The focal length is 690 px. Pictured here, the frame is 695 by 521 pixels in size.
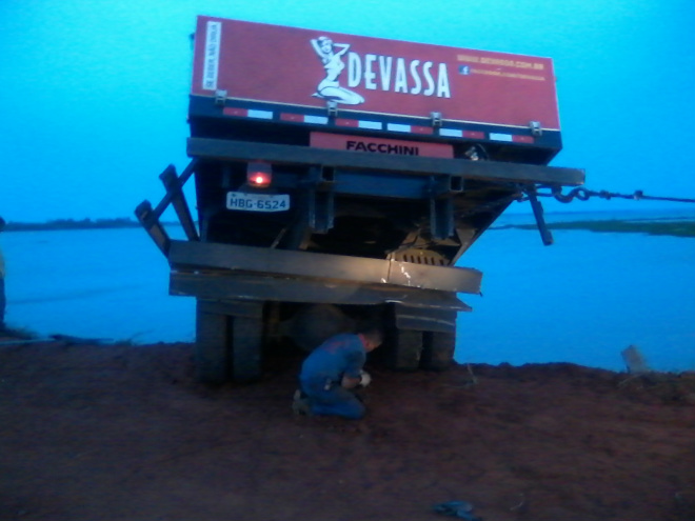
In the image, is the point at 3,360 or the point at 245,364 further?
the point at 3,360

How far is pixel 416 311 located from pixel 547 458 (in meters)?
1.95

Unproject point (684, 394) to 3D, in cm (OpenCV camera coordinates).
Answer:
(310, 123, 636)

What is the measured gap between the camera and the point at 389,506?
4.02 m

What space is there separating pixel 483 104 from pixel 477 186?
2.70 feet

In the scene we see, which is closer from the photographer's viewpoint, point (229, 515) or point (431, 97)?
point (229, 515)

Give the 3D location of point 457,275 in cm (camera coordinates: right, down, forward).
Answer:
(98, 13, 616)

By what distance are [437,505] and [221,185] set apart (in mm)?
3158

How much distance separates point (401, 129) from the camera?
5809 millimetres

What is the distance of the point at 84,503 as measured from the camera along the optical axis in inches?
154

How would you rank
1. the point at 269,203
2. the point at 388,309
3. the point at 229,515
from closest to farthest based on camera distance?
1. the point at 229,515
2. the point at 269,203
3. the point at 388,309

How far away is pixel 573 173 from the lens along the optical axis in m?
5.46

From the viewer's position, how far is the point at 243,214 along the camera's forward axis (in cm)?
665

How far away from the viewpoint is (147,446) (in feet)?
16.2

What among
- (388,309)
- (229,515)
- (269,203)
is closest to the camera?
(229,515)

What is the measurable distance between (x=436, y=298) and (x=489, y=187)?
1.14 metres

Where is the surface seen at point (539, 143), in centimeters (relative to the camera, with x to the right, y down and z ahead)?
(168, -102, 607)

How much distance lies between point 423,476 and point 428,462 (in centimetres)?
26

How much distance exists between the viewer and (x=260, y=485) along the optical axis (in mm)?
4297

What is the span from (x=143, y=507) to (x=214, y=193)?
326 cm

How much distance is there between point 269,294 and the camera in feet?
19.3

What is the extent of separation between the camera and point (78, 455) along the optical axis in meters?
4.73

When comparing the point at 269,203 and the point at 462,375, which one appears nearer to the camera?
the point at 269,203
